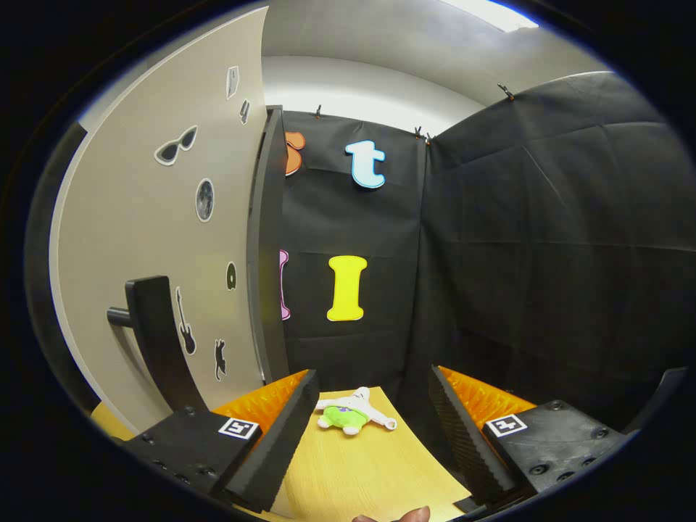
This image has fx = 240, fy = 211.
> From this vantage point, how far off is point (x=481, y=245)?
around 75.9 cm
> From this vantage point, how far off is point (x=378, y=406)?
around 69.5 cm
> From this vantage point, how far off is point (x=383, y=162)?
around 104.9 cm
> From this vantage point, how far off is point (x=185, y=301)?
around 15.8 cm
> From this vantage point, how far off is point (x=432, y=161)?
around 106.8 cm
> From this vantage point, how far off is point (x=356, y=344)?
around 104.5 cm
